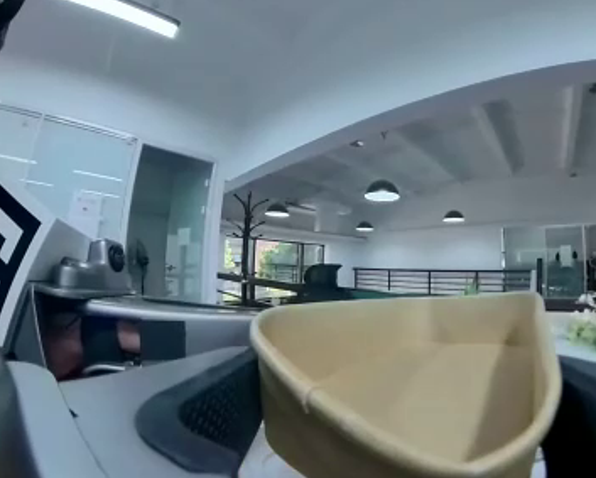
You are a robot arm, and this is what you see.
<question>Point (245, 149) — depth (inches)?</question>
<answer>around 125.6 in</answer>
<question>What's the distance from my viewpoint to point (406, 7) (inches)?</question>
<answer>around 58.7 in</answer>
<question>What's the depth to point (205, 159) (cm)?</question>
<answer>around 325.4 cm</answer>
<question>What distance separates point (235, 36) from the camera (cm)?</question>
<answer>around 261.5 cm</answer>
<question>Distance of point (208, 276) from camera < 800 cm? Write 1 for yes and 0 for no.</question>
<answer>1</answer>
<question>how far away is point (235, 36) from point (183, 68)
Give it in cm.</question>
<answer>around 78.9 cm</answer>
